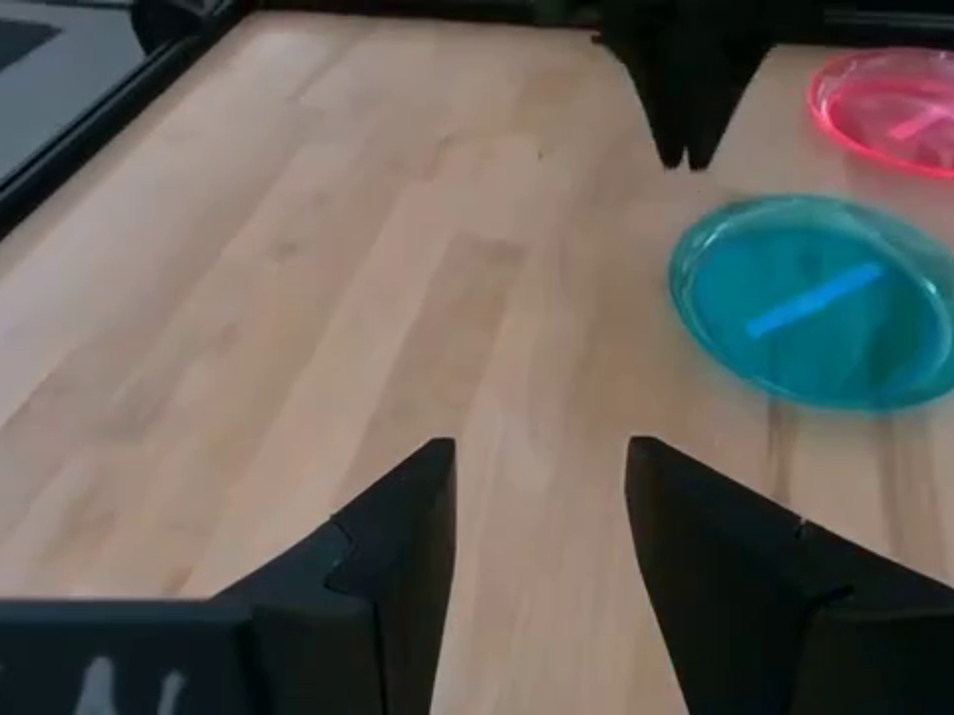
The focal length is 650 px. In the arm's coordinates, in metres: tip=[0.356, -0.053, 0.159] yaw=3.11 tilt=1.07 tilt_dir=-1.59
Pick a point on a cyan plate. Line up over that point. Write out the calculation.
Cyan plate: pixel (827, 298)
Spot straight below the gripper: below the image
Offset right in the image ≈ 0.176 m
Offset up in the image ≈ 0.201 m
Image right, in the arm's axes = (cos(yaw), sin(yaw)) = (cos(3.11), sin(3.11)) = (-1.000, 0.032)
Image up, in the arm's axes = (-sin(yaw), cos(yaw)) = (-0.032, -1.000)
Move = offset right · image right + offset up · image up = 0.176 · (-1.000, 0.032) + 0.201 · (-0.032, -1.000) = (-0.182, -0.195) m
New position = tip + move = (0.356, -0.053) + (-0.182, -0.195) = (0.174, -0.248) m
Length of the move = √((-0.182)² + (-0.195)²) = 0.267 m
Lined up before moving (within 0.02 m)? 0.267 ≥ 0.02, so no
